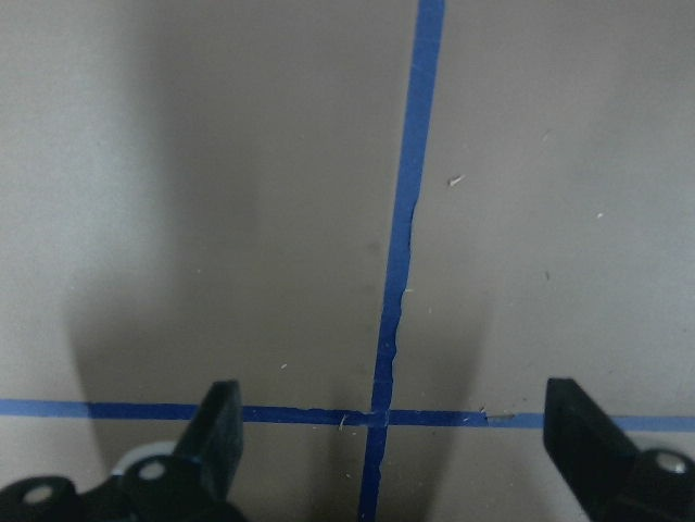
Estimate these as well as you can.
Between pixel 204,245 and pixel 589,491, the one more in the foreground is pixel 589,491.
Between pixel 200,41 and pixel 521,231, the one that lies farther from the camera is pixel 521,231.
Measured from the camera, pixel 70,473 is 26.7 cm away.
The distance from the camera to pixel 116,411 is 25.3 cm.
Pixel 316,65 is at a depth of 19.7 cm.
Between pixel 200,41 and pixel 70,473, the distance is 22.9 cm.
